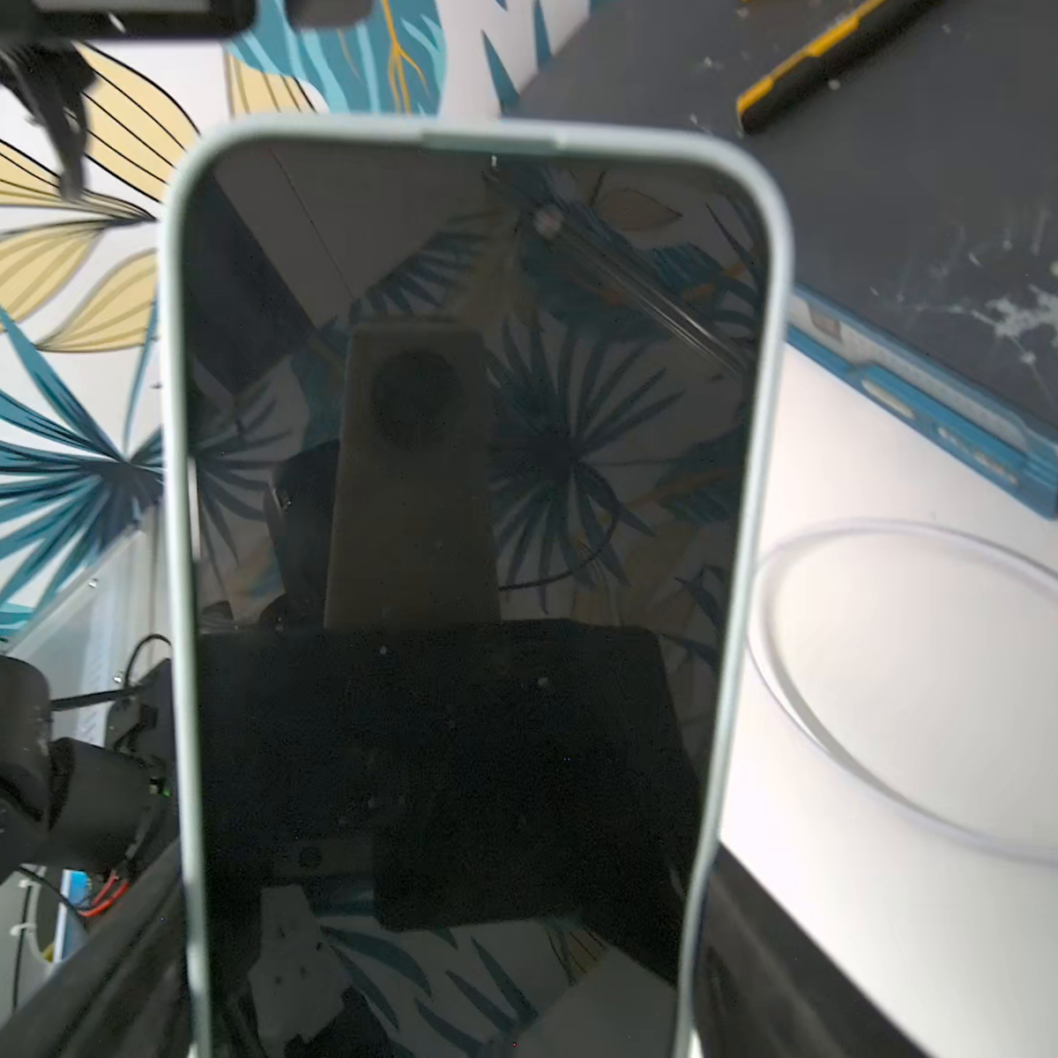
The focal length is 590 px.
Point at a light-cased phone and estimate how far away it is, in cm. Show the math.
Position in the image: (453, 549)
Edge pixels: (171, 585), (747, 589)
Apparent size = √((747 - 171)² + (589 - 585)²) = 576 px
Actual size ≈ 7.2 cm
Depth = focal length × actual size / apparent size = 590 × 7.2 / 576 = 7.4 cm
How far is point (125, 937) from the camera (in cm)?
7.1
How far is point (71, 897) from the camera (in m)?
0.381
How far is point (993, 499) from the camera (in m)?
0.207
